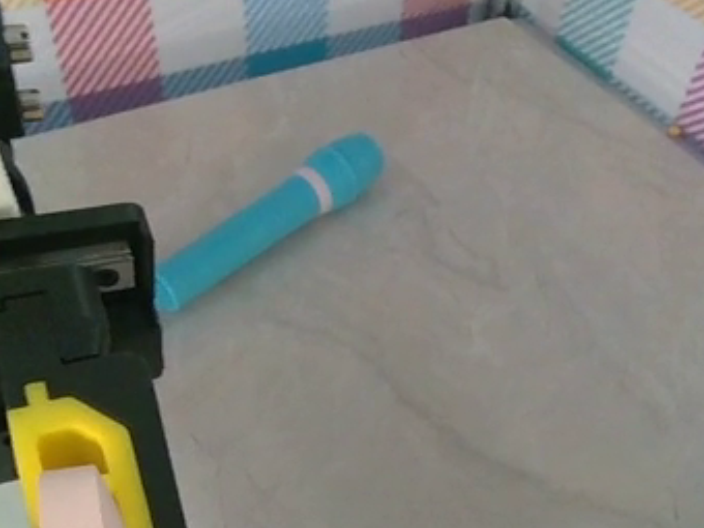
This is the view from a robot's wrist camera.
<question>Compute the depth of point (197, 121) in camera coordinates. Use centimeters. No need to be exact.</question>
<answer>70 centimeters</answer>
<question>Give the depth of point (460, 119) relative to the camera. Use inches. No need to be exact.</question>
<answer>28 inches</answer>
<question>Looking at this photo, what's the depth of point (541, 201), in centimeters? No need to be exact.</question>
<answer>64 centimeters</answer>
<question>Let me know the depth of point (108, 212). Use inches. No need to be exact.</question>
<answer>7 inches</answer>
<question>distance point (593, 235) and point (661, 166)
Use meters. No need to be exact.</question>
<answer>0.12 meters</answer>
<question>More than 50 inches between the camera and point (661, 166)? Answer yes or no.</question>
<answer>no</answer>
